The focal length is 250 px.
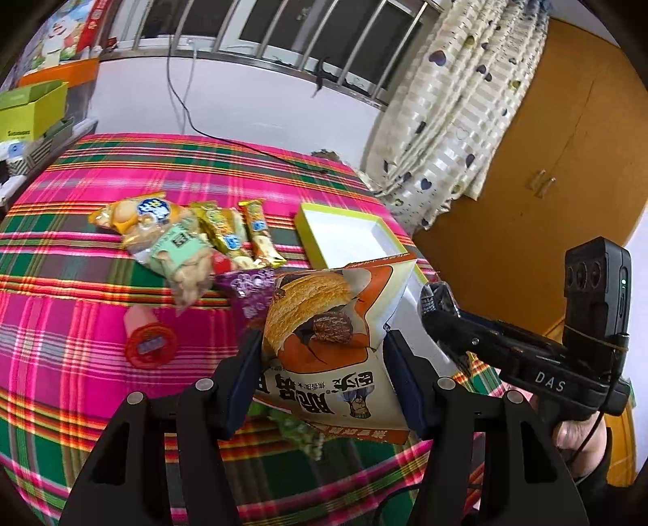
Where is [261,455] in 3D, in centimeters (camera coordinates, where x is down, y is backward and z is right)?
(13.7, -14.4, -4.5)

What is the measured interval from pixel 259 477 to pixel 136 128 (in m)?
0.919

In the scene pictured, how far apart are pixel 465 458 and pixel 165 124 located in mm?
913

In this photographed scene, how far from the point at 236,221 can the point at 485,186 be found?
1.025 meters

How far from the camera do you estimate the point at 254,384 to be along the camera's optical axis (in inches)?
3.68

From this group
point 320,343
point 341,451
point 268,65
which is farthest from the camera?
point 268,65

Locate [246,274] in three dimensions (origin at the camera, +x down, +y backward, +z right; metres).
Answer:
(0.002, -0.203, -0.063)

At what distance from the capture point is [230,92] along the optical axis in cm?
57.9

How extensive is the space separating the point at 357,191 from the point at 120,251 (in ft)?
1.638

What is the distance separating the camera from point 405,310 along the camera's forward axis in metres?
0.318

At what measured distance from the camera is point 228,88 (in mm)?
567

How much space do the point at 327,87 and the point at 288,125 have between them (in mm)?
189

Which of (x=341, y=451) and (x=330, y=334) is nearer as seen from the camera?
(x=330, y=334)

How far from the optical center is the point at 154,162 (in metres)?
0.345

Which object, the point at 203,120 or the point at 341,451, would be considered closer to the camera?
the point at 341,451

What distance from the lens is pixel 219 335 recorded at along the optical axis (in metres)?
0.202

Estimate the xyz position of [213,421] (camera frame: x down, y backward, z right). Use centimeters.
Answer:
(4.6, -6.1, -3.3)

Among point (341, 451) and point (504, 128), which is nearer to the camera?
point (341, 451)

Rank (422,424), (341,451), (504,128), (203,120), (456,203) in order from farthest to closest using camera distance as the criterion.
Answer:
(456,203) > (504,128) > (203,120) > (341,451) > (422,424)

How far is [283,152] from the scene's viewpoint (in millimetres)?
578

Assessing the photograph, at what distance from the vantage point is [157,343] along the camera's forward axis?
0.484 ft

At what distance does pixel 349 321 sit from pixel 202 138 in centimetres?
58.7

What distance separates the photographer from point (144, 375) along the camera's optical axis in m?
0.146
